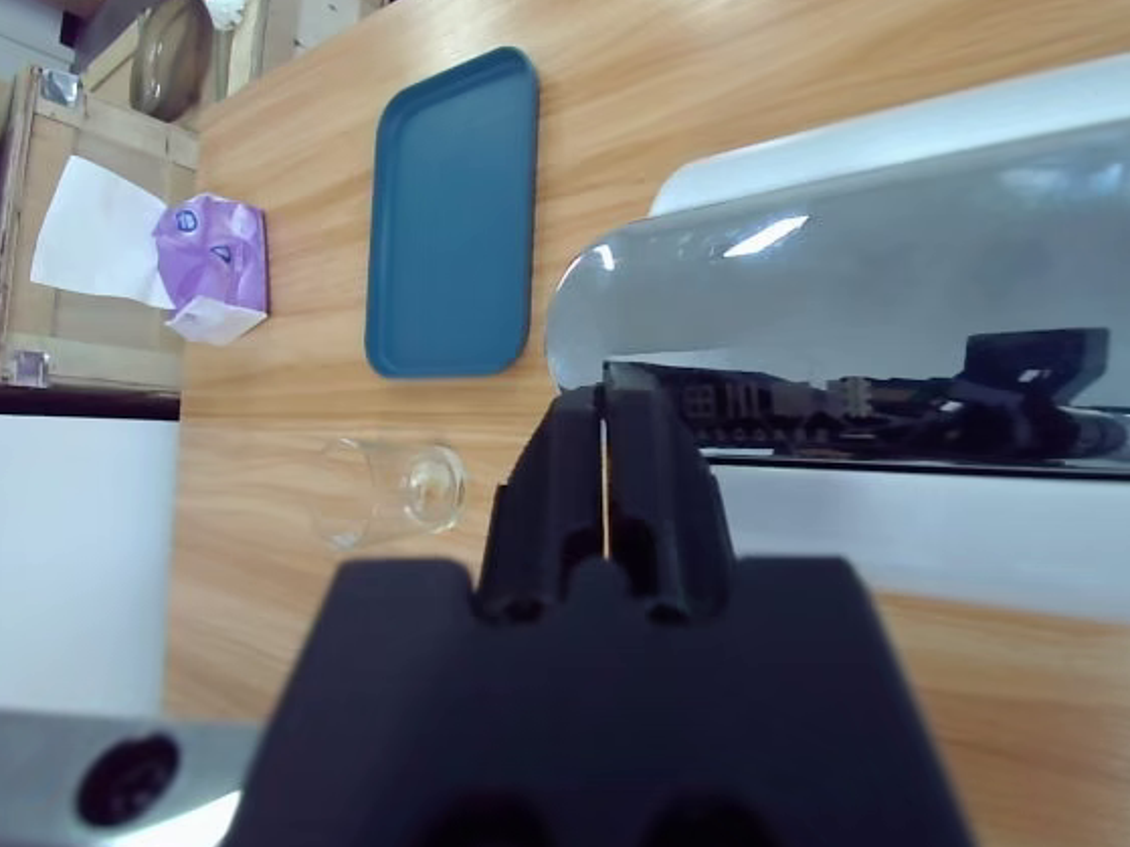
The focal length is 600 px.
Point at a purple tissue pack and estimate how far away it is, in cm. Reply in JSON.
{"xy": [209, 237], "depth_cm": 57.1}
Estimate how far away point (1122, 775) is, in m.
0.234
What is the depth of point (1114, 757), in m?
0.236
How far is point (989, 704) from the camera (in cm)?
26.1
